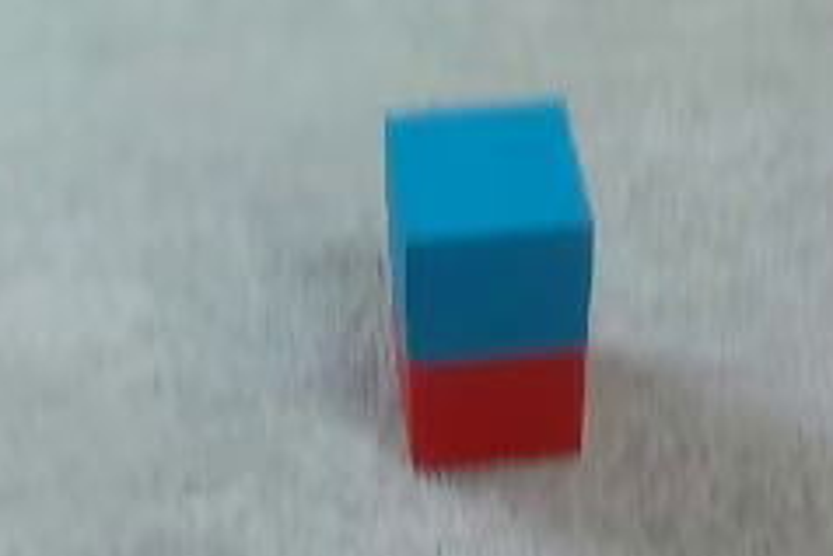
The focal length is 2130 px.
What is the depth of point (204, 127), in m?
0.552
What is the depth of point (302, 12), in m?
0.585
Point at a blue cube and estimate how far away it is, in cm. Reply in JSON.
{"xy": [484, 225], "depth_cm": 42.2}
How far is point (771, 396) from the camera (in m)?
0.481
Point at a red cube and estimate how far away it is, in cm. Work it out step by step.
Position in the image: (491, 403)
Edges: (408, 418), (583, 406)
Size in the image = √((583 − 408)² + (418 − 406)²) = 175 px
Real size ≈ 3.8 cm
Depth = focal length × real size ÷ size in the image = 2130 × 3.8 ÷ 175 = 46.3 cm
